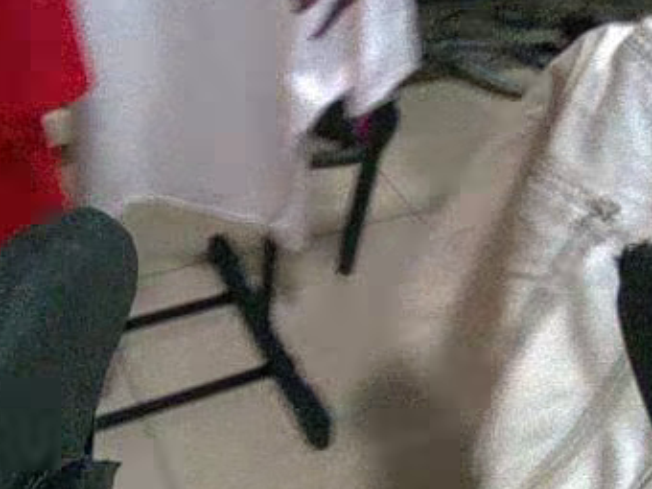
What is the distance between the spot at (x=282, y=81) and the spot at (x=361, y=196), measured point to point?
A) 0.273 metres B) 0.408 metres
B) 0.408 metres

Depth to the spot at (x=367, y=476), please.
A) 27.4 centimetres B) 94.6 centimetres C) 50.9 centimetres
B) 94.6 centimetres

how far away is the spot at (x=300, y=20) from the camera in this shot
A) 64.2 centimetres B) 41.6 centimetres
A) 64.2 centimetres

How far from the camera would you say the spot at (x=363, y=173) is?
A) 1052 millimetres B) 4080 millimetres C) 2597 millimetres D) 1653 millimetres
A) 1052 millimetres

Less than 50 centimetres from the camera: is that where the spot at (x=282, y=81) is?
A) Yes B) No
B) No

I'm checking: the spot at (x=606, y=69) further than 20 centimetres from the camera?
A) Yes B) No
A) Yes

